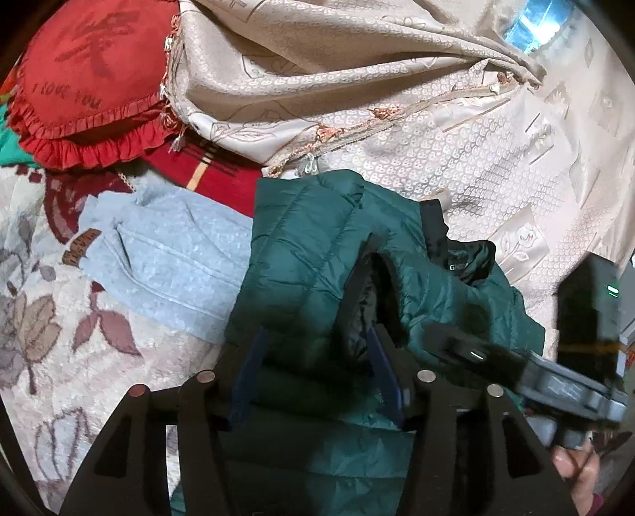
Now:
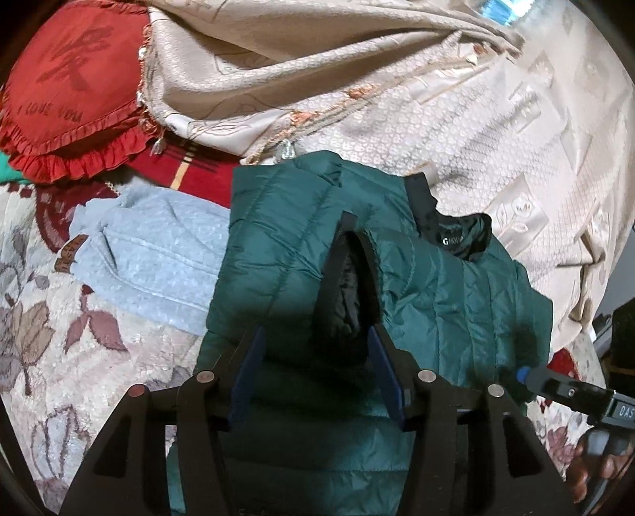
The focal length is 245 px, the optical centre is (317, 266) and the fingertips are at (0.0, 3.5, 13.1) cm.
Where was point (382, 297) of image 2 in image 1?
[402, 319]
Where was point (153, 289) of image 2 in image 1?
[170, 294]
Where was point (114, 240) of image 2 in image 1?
[130, 239]
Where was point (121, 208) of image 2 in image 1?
[137, 206]
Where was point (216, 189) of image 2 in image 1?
[235, 194]
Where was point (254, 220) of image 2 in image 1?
[279, 237]
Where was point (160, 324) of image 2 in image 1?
[176, 330]
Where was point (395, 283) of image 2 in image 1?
[413, 306]
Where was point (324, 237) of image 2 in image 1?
[345, 259]
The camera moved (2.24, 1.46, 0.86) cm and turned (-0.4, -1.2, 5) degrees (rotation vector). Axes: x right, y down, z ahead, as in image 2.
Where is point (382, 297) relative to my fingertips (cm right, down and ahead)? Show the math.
Match in image 1: (402, 319)
Lens distortion: too large to triangulate
Depth by eye ≈ 18.3 cm
Right of the camera ≈ 5.0 cm
Down from the camera ≈ 2.4 cm
From the fingertips = (right, down, depth) - fingertips = (5.0, 2.4, 18.3) - (0.0, 3.5, 13.1) = (5.0, -1.1, 5.2) cm
Between the fingers? no
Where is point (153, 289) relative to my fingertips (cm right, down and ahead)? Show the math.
Match in image 1: (170, 294)
Lens distortion: too large to triangulate
Depth by eye ≈ 18.4 cm
Right of the camera ≈ -14.8 cm
Down from the camera ≈ 2.0 cm
From the fingertips = (right, down, depth) - fingertips = (-14.8, 2.0, 18.4) - (0.0, 3.5, 13.1) = (-14.8, -1.5, 5.3) cm
Between the fingers? no
